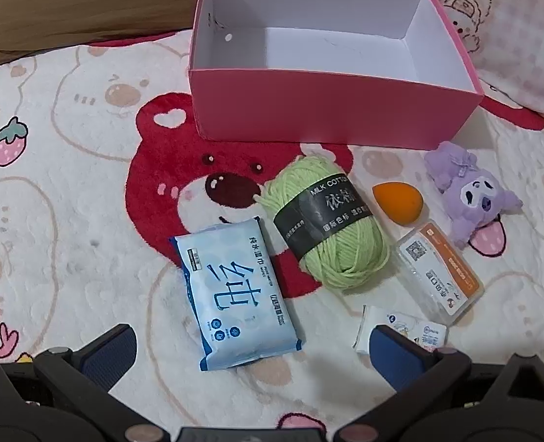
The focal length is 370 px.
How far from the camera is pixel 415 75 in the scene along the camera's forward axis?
0.444 metres

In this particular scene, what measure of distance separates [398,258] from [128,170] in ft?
0.928

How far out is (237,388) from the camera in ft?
0.887

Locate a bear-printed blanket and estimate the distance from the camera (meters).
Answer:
[15, 244], 0.313 meters

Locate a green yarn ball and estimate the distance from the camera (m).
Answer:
(326, 222), 0.280 m

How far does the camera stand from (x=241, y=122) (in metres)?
0.353

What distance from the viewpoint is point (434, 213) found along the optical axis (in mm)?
366

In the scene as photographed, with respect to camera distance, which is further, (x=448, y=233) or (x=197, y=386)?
(x=448, y=233)

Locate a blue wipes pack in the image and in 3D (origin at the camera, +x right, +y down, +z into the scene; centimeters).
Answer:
[238, 296], at (-2.7, 6.0, 28.8)

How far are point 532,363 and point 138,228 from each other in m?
0.326

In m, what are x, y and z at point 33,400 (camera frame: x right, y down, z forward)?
(-0.065, 0.048, 0.075)

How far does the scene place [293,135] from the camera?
14.81 inches

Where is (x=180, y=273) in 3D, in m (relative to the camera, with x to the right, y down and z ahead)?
(-0.080, 0.045, 0.310)

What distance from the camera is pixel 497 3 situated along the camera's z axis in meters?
0.371

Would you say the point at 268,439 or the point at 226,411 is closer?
the point at 268,439

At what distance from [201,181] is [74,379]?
0.977 feet

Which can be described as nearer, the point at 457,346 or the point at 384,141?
the point at 457,346

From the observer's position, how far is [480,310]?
31.7 centimetres

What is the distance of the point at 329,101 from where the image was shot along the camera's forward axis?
1.069 ft

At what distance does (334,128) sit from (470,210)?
0.543ft
